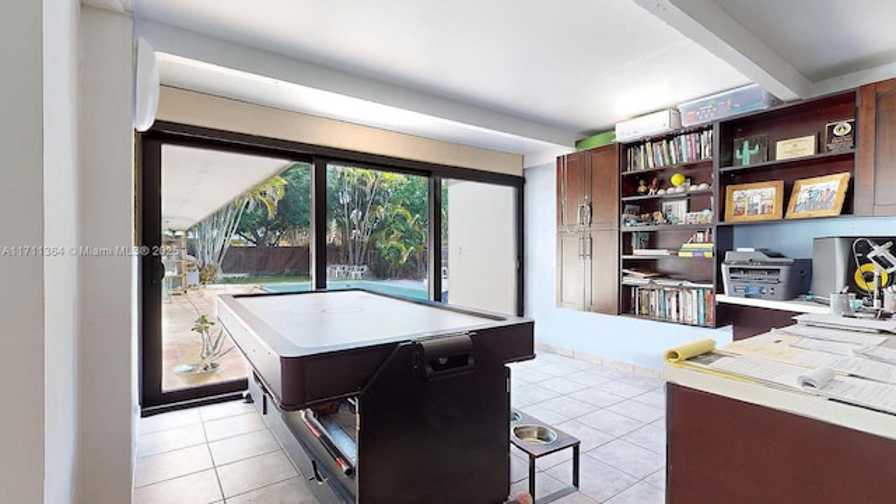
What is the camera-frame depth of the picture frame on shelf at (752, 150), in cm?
324.4
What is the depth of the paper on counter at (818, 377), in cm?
99.2
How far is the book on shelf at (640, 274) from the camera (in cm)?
399.6
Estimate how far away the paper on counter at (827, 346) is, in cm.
141.4
